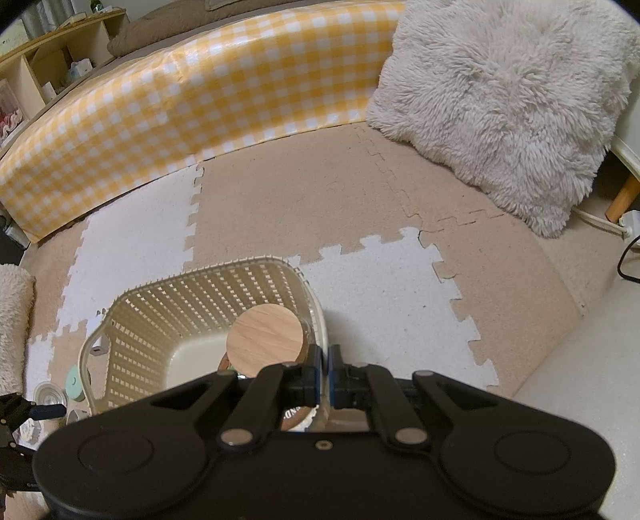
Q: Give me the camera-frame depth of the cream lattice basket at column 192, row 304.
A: Roughly 25.1 centimeters.
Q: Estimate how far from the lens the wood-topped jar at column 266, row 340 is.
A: Estimated at 23.4 centimeters.
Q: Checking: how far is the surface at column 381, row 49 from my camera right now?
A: The surface at column 381, row 49 sits about 37.0 centimeters away.
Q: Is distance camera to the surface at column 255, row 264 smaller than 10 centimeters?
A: no
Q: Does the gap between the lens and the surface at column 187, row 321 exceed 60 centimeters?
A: no
